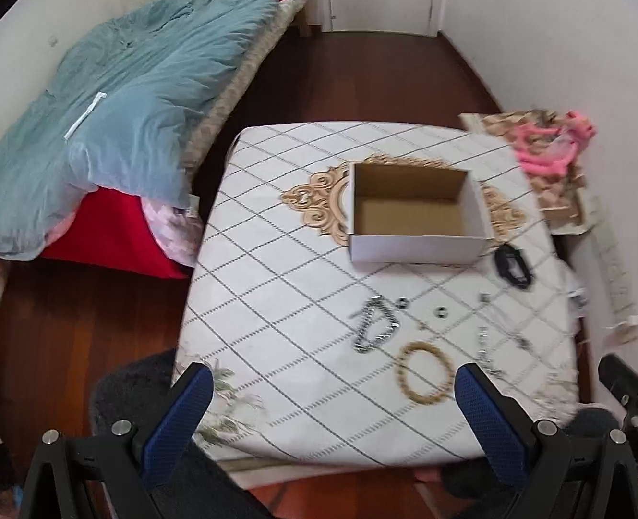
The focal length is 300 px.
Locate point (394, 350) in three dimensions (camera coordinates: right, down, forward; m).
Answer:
(0.092, 0.110, 0.341)

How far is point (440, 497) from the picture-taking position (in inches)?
19.06

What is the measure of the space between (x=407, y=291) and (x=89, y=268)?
1.272m

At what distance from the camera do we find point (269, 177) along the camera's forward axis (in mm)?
494

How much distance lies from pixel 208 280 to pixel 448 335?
13.39 inches

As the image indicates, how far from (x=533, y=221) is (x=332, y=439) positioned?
466 mm

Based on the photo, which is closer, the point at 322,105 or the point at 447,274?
the point at 447,274

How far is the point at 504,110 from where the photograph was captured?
1.129 m

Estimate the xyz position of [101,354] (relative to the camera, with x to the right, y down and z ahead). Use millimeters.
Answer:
(-797, 327, 815)

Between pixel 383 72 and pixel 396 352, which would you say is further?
pixel 383 72

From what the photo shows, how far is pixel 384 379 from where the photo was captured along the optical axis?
0.325 metres

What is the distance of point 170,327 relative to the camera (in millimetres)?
855

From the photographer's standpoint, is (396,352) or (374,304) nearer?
(396,352)

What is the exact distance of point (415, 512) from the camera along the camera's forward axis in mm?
533

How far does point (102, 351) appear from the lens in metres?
0.822

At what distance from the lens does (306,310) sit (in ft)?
1.233

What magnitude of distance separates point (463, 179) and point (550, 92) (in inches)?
35.42

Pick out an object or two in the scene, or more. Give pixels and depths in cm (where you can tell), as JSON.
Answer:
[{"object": "gold beaded bracelet", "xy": [424, 372]}, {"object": "silver chain bracelet", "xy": [375, 326]}, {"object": "blue duvet", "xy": [114, 111], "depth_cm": 41.3}, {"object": "black bracelet-ish band", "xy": [514, 264]}, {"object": "open cardboard box", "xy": [414, 214], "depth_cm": 42.9}]
